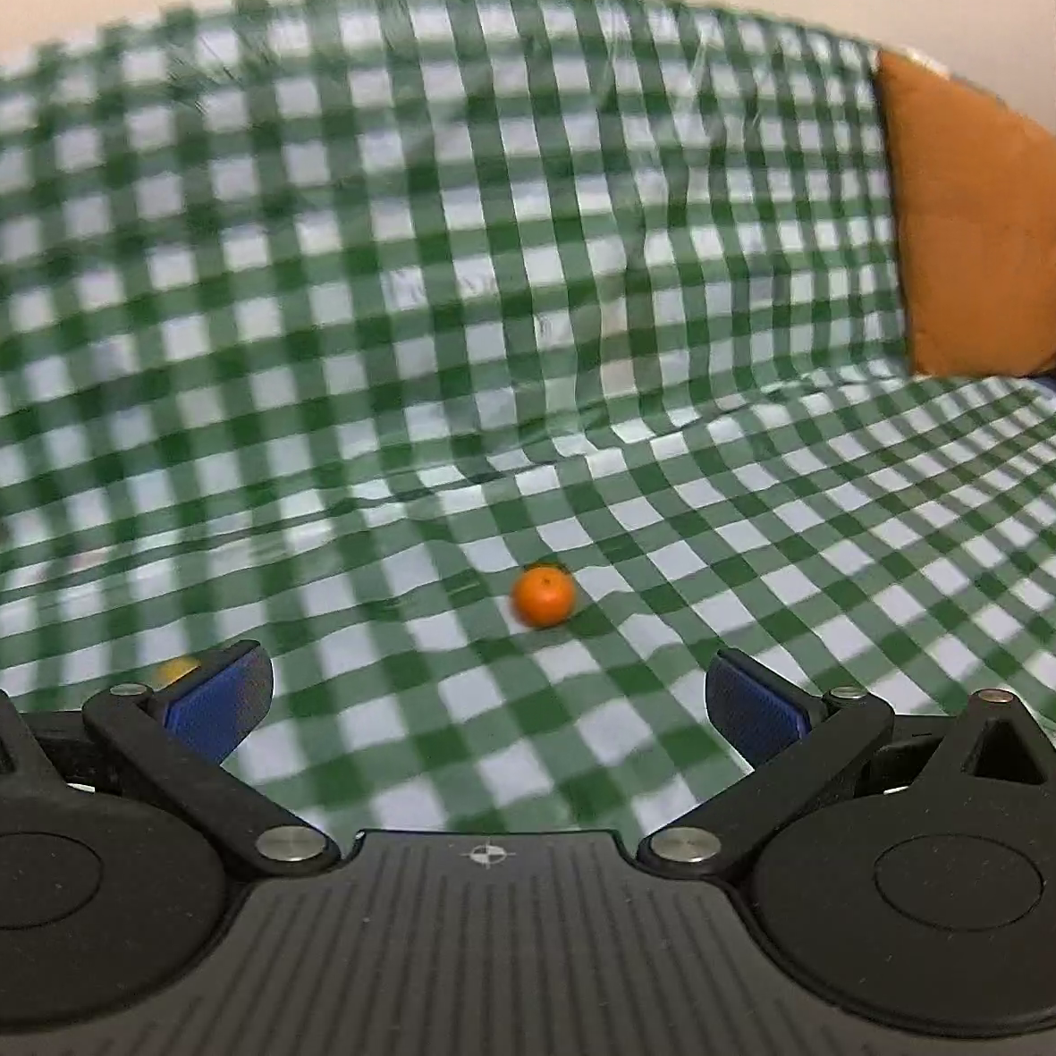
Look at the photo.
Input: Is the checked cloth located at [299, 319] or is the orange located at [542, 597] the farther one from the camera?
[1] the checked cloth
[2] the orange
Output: 1
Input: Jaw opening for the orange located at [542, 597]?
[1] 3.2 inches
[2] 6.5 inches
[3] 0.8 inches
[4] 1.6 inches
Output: 4
